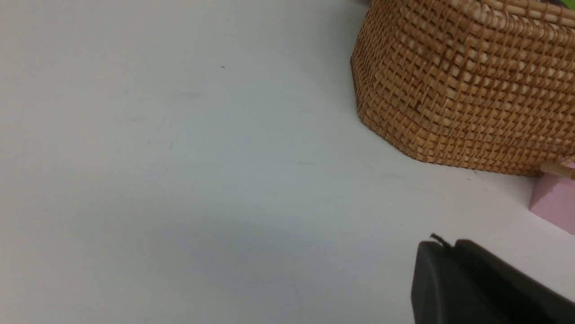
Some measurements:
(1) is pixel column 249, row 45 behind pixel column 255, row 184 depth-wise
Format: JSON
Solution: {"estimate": true}
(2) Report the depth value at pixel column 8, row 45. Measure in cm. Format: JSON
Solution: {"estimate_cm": 31.8}
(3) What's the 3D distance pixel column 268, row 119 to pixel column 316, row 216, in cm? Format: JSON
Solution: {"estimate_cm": 9.8}
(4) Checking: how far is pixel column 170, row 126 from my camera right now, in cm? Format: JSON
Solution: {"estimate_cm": 29.2}
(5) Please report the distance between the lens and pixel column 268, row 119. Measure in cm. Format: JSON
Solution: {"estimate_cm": 32.2}
